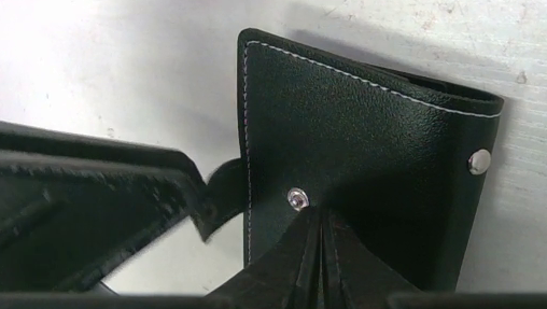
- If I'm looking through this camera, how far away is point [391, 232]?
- About 13.1 cm
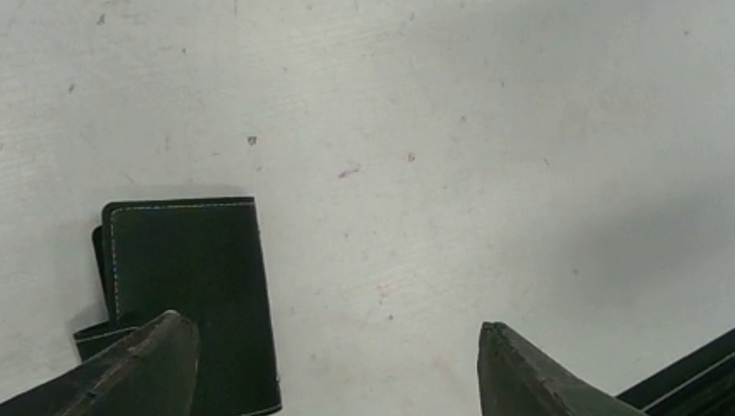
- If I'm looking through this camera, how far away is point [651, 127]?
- About 51.5 cm
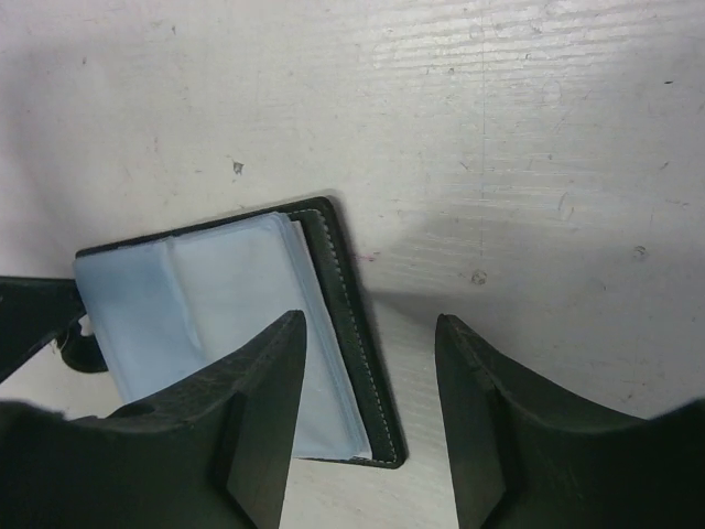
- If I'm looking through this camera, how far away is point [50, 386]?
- About 31.2 cm
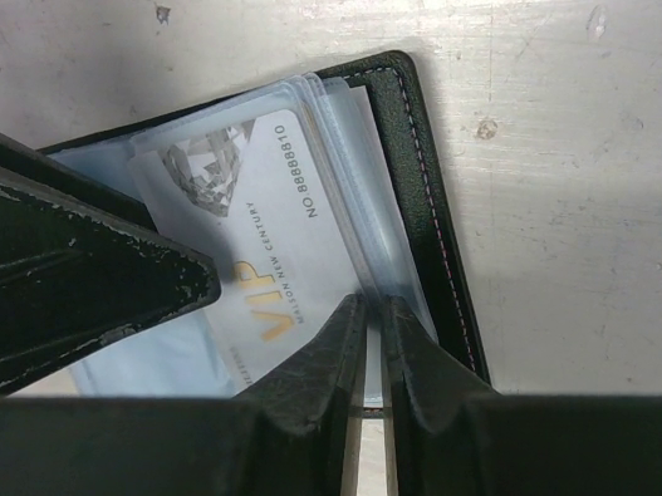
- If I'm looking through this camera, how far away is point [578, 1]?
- About 11.0 cm
